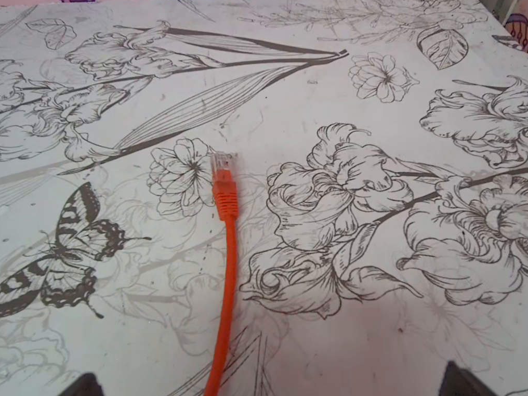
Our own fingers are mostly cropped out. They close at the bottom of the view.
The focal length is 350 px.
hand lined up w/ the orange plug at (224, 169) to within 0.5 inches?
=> no
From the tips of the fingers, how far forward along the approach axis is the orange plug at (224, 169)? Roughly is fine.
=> Projected onto the approach axis, the distance from the fingertips to the orange plug at (224, 169) comes to 6 inches.
